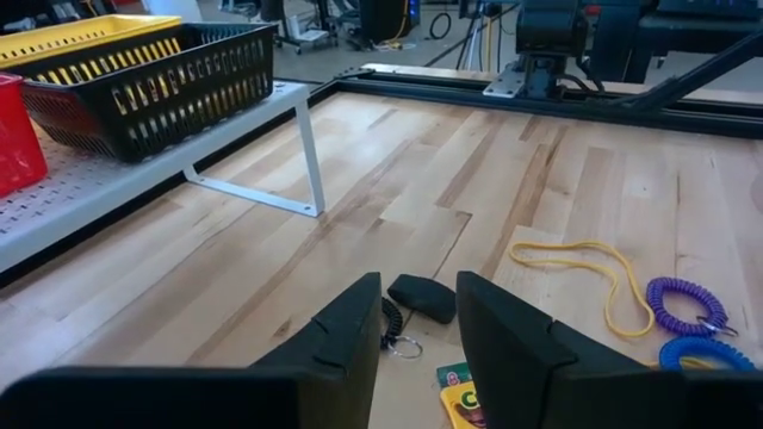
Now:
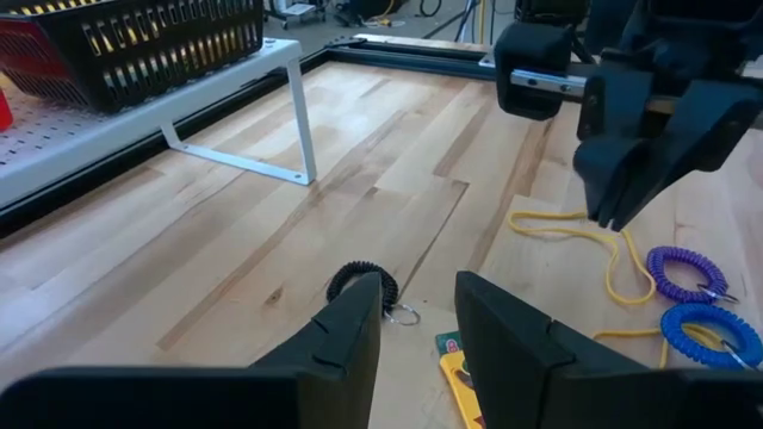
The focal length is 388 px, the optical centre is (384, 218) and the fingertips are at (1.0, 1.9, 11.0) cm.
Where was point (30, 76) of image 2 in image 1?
[65, 132]
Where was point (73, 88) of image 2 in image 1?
[102, 143]
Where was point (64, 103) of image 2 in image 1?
[93, 153]
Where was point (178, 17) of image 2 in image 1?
[195, 74]
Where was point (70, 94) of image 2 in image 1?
[99, 148]
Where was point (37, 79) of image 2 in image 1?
[71, 134]
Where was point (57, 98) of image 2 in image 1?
[87, 149]
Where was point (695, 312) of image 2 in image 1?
[694, 346]
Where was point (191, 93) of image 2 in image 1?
[206, 140]
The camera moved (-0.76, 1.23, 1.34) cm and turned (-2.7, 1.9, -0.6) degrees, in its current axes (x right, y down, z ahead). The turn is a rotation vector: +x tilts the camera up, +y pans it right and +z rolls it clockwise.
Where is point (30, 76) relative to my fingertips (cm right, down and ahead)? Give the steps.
Match in image 1: (65, 132)
Lens distortion: small
Corrected for the turn = (65, 132) rotated by (2.7, -1.9, 0.6) degrees = (40, 106)
Parallax in y = 106 − 76 = 30 px
Pixels from centre = 106 − 218 = -112 px
Depth = (focal length × move down − pixels from centre × move ahead) ÷ parallax = (388 × 1.23 − (-112) × 1.34) ÷ 30 = (477.24 − (-150.08)) ÷ 30 = 627.32 ÷ 30 = 20.9 cm
Right of the camera ≈ -19.3 cm
Down from the camera ≈ -7.7 cm
From the fingertips = (right, down, depth) − fingertips = (-19.3, -7.7, 20.9) − (1.0, 1.9, 11.0) = (-20.3, -9.6, 9.9) cm
If I closed now, would that point be between the fingertips? no
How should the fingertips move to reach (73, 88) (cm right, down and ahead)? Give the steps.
Match in image 1: (102, 143)
Lens distortion: small
Corrected for the turn = (102, 143) rotated by (2.7, -1.9, 0.6) degrees = (80, 119)
Parallax in y = 119 − 88 = 31 px
Pixels from centre = 119 − 218 = -99 px
Depth = (focal length × move down − pixels from centre × move ahead) ÷ parallax = (388 × 1.23 − (-99) × 1.34) ÷ 31 = (477.24 − (-132.66)) ÷ 31 = 609.9 ÷ 31 = 19.7 cm
Right of the camera ≈ -16.1 cm
Down from the camera ≈ -6.7 cm
From the fingertips = (right, down, depth) − fingertips = (-16.1, -6.7, 19.7) − (1.0, 1.9, 11.0) = (-17.1, -8.6, 8.7) cm
If I closed now, would that point be between the fingertips? no
